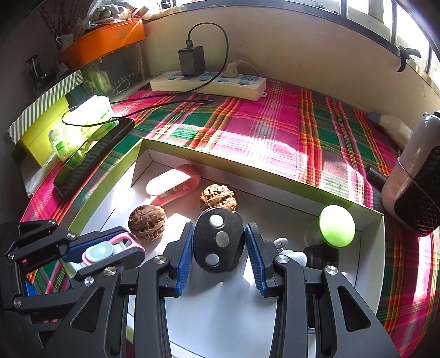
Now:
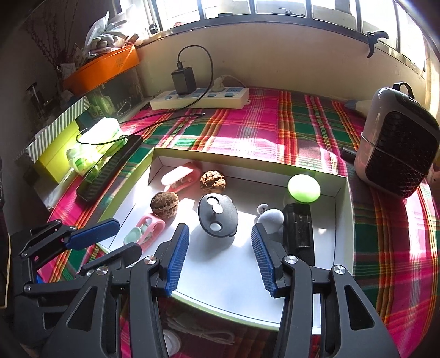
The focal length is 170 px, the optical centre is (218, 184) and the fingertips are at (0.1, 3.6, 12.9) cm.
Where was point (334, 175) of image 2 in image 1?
[369, 209]
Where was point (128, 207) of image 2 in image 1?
[106, 211]
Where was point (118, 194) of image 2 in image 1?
[96, 192]
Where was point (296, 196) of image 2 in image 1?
[327, 236]
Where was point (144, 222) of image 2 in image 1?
[120, 241]
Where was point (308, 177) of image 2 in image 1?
[342, 210]
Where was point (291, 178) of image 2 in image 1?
[323, 208]
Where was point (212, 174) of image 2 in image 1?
[218, 190]
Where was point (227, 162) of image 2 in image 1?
[237, 171]
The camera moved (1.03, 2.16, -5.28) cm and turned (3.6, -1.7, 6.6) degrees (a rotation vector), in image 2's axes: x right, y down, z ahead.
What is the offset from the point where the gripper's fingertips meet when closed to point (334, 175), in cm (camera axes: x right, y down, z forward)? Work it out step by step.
Match in image 1: (369, 209)
Lens distortion: too large to triangulate
Estimated depth: about 14.2 cm
Right of the camera: about 11.7 cm
Down from the camera: about -0.9 cm
From the fingertips = (right, down, depth) - fingertips = (11.7, -0.9, 14.2) - (0.1, 3.6, 12.9) = (11.6, -4.5, 1.3) cm
Would closing now pinch that exact spot? no
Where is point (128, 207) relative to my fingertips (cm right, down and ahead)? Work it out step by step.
Match in image 1: (106, 211)
Lens distortion: too large to triangulate
Estimated depth: about 18.8 cm
Right of the camera: about -11.2 cm
Down from the camera: about 2.8 cm
From the fingertips = (right, down, depth) - fingertips = (-11.2, 2.8, 18.8) - (0.1, 3.6, 12.9) = (-11.3, -0.8, 5.9) cm
Would closing now pinch that exact spot? no
